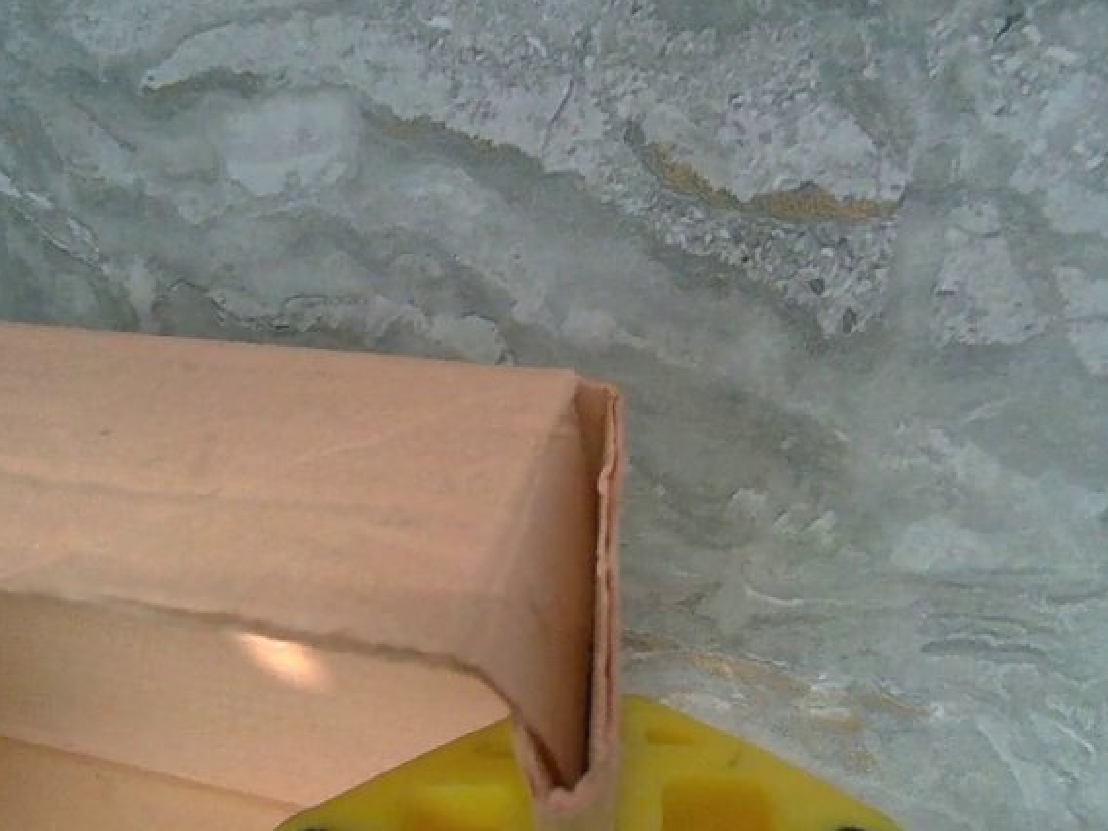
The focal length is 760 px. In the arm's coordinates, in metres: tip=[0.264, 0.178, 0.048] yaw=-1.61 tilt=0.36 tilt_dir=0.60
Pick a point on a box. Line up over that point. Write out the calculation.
Box: at (250, 574)
Spot straight below the gripper: (624, 639)
Offset right in the picture: about -0.024 m
Offset up in the picture: about 0.029 m
Picture right, in the arm's axes = (cos(yaw), sin(yaw)) = (cos(-1.61), sin(-1.61)) = (-0.039, -0.999)
Picture up, in the arm's axes = (-sin(yaw), cos(yaw)) = (0.999, -0.039)
Move = offset right * picture right + offset up * picture up = -0.024 * (-0.039, -0.999) + 0.029 * (0.999, -0.039) = (0.030, 0.023) m
New position = tip + move = (0.264, 0.178) + (0.030, 0.023) = (0.294, 0.201) m
Length of the move = sqrt(0.030^2 + 0.023^2) = 0.038 m
Lined up already (within 0.02 m)? 0.038 >= 0.02, so no
